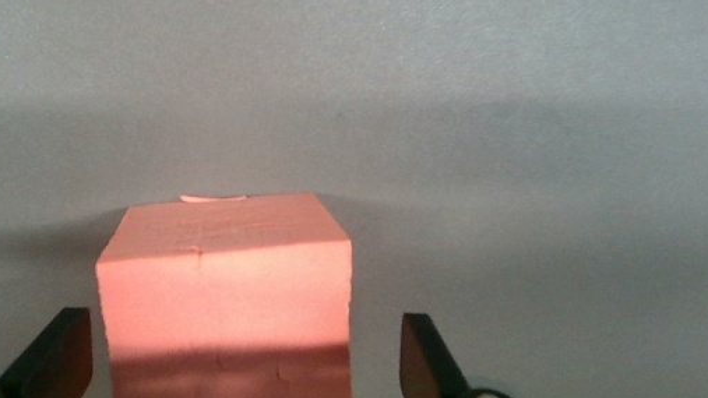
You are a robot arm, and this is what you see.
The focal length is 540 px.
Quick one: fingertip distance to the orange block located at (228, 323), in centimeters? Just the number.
4.3
